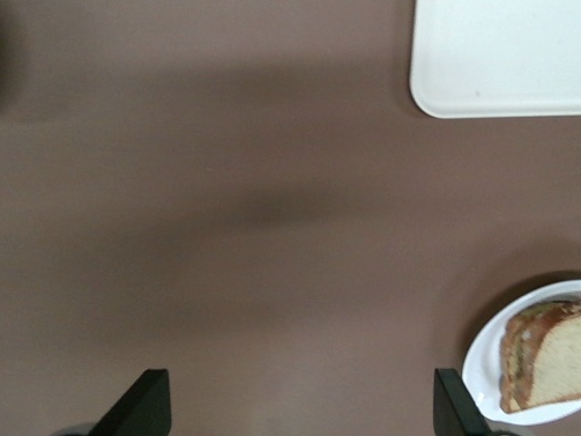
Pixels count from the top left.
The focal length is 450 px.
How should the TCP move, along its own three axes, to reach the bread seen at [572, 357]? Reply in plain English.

The TCP reaches the bread seen at [572, 357] after a tool-frame translation of 0.275 m to the right, 0.131 m down and 0.316 m forward.

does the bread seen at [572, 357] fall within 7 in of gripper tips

No.

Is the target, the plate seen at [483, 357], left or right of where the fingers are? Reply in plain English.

Aligning the TCP with the plate seen at [483, 357] requires a shift to the right.

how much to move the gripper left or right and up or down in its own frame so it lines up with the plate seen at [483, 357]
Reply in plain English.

Aligning the claw with the plate seen at [483, 357] in the gripper's frame takes 0.191 m to the right and 0.148 m down.

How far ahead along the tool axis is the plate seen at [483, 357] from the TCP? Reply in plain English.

In the pointing direction, the distance still to close between the jaws and the plate seen at [483, 357] is 0.356 m.

